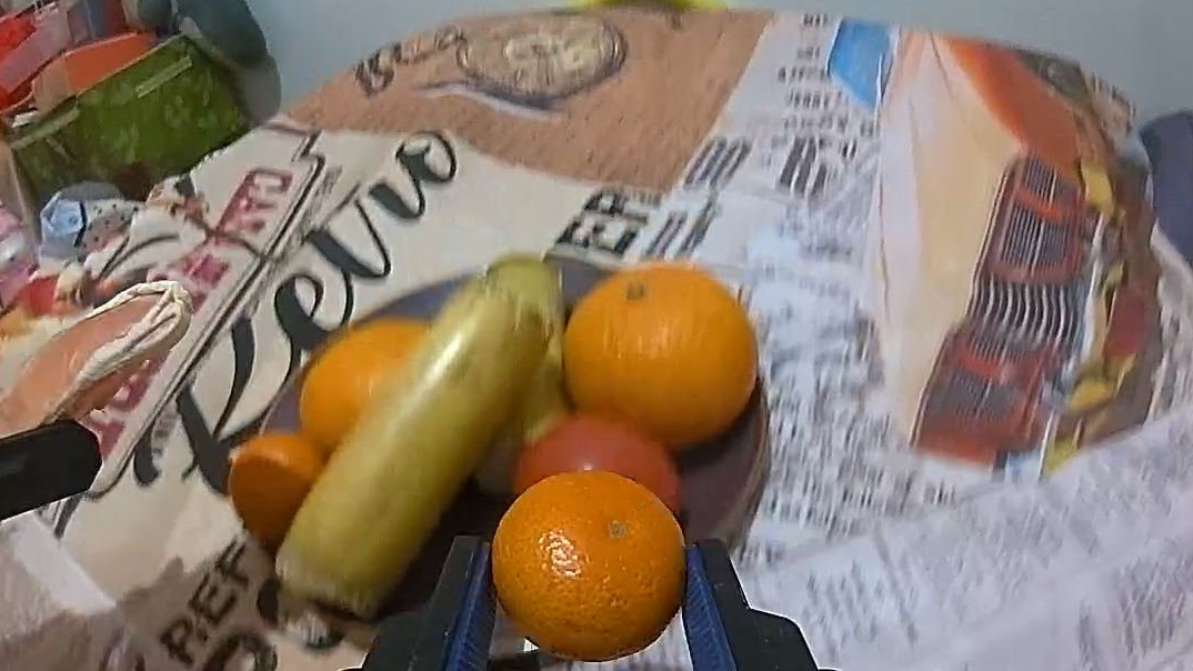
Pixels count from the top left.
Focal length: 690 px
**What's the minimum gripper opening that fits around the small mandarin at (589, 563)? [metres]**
roughly 0.032 metres

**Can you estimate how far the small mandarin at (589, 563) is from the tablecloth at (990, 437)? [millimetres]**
About 193 millimetres.

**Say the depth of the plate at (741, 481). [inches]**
The camera is 8.3 inches from the plate at (741, 481).

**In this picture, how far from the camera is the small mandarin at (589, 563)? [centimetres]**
Roughly 10.6 centimetres.

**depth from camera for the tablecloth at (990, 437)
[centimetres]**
I'd say 22.5 centimetres.

